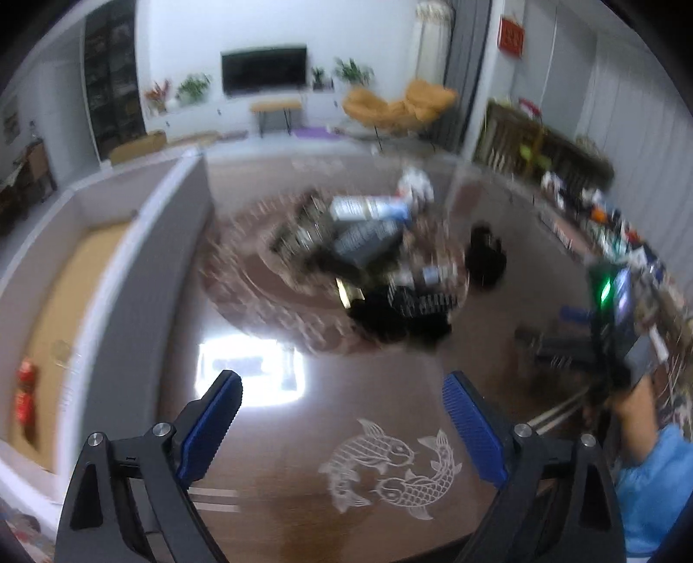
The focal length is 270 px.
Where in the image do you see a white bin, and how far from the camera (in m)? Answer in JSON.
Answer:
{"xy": [143, 277], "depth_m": 0.197}

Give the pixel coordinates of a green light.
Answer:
(606,290)

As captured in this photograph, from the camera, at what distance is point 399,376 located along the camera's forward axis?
23.8 cm

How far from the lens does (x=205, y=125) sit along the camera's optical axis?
2105 mm

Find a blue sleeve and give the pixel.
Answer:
[649,467]

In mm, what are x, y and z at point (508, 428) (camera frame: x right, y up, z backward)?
(55, -41, -66)

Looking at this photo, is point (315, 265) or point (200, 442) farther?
point (315, 265)

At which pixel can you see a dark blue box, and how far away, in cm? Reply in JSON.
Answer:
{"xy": [368, 242], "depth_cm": 29.7}

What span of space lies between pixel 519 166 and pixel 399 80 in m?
1.604

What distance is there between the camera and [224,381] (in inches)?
3.74

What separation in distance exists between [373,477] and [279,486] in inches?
2.95

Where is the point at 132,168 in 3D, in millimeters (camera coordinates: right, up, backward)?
(-348, 223, -306)

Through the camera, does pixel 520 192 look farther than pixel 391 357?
Yes

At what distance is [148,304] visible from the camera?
20.8 centimetres

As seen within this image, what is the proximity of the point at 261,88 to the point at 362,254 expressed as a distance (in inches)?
114.35

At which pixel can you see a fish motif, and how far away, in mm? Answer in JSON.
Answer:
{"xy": [390, 452], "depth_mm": 193}

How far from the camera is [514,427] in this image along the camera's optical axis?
6.6 cm

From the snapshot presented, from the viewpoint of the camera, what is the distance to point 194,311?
0.875 feet

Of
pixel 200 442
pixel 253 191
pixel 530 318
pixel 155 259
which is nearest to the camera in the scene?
pixel 200 442

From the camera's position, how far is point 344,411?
0.214 metres

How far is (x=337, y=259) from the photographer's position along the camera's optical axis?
291 mm

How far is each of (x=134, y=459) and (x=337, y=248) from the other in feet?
0.874
